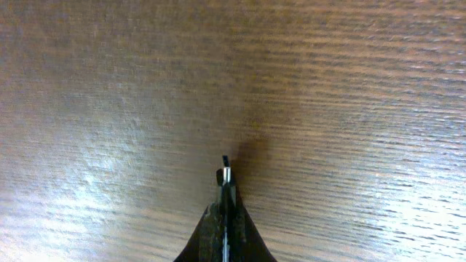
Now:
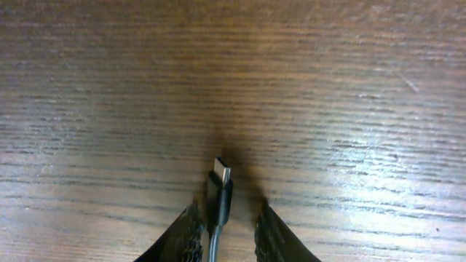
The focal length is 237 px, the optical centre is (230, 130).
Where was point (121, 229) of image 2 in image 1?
out of view
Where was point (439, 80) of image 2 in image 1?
out of view
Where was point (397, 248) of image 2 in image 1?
out of view
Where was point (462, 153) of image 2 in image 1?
out of view
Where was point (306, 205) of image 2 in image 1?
out of view
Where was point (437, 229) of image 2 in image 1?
out of view
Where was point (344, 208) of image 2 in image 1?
out of view
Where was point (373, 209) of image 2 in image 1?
out of view
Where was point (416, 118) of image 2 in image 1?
out of view
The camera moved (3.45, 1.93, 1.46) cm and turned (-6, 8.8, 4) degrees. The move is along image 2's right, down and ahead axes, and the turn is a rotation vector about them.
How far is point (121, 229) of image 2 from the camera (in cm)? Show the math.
In image 1: out of view, so can't triangulate
Depth by eye: about 10.5 cm
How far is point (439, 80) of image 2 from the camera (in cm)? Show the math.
In image 1: out of view, so can't triangulate
Depth by eye: about 7.0 cm
